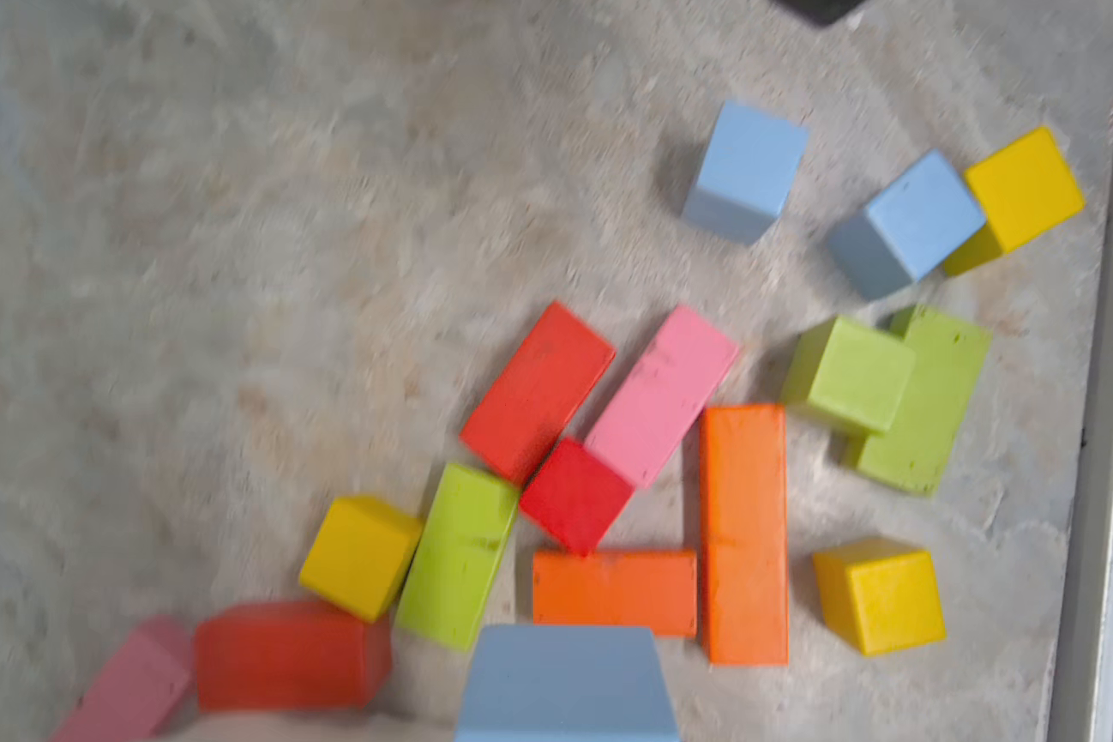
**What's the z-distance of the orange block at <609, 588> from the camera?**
20.5cm

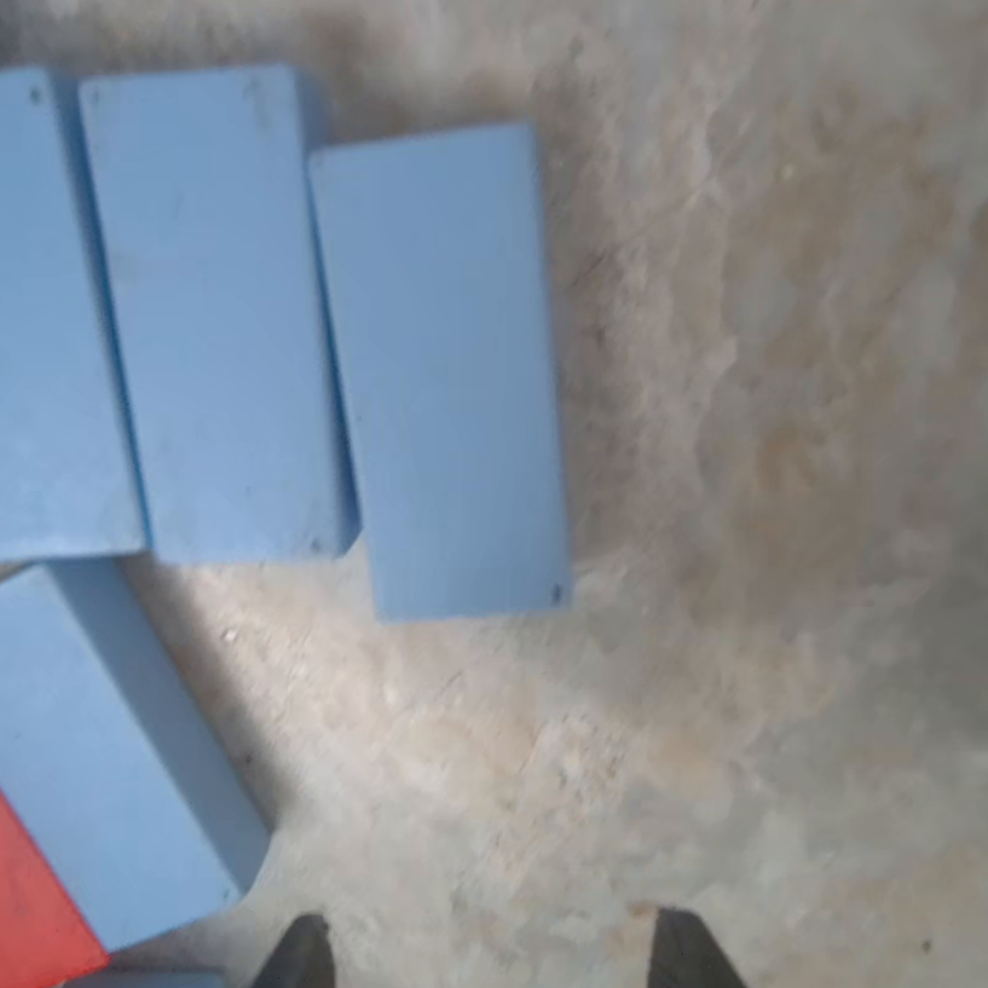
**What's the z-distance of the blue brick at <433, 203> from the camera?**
10.8cm

